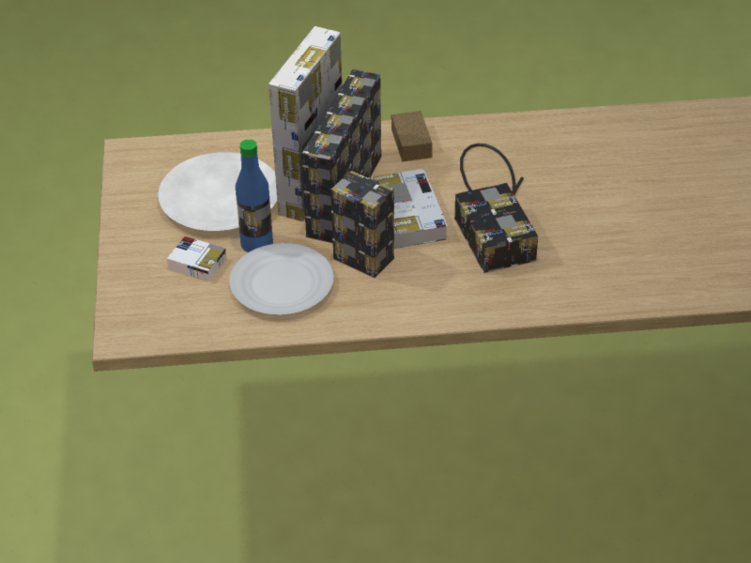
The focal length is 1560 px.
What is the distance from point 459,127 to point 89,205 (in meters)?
1.376

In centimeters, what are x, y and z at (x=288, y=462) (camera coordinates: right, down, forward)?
(-19.4, 40.3, 348.5)

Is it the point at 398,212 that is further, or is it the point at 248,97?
the point at 248,97

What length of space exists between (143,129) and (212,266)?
1.657 meters

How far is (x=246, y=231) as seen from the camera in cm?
282.1

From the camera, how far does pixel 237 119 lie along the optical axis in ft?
14.414

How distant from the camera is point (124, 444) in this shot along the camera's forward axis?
11.578 ft

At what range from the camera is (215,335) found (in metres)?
2.704

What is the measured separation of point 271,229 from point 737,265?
0.844 m

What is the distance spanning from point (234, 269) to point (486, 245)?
0.453 meters

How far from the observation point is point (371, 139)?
9.693 feet

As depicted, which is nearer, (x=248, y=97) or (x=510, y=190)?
(x=510, y=190)

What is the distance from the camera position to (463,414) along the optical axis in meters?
3.581

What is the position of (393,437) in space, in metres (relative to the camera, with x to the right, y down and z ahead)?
(0.041, 0.353, 3.533)

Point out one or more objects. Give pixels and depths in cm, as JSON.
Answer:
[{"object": "book", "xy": [414, 208], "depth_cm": 288.9}, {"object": "box", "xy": [362, 223], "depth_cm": 273.1}]

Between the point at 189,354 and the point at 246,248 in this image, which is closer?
the point at 189,354

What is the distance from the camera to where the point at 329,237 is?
2.866 m

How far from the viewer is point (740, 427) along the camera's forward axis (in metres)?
3.542
